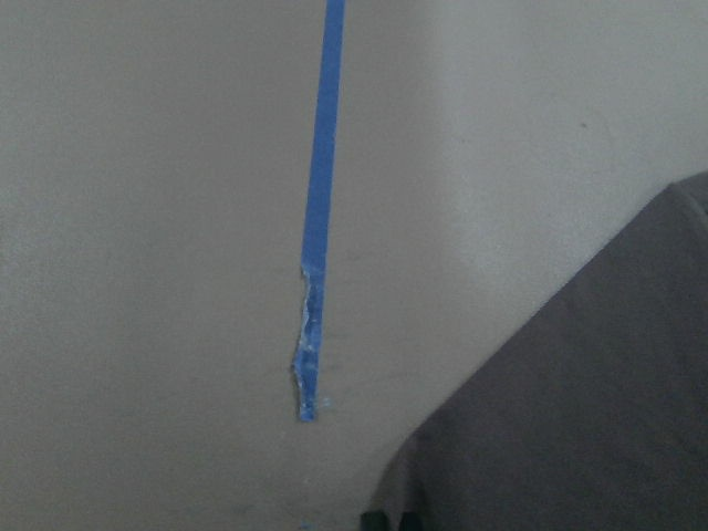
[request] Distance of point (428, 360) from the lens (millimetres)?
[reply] approx. 187mm
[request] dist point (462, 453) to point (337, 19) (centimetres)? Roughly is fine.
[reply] approx. 23cm
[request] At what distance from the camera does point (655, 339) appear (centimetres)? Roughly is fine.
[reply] approx. 19cm
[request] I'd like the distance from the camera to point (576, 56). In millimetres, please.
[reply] approx. 268mm
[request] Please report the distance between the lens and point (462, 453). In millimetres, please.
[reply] approx. 171mm
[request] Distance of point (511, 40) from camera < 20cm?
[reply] no
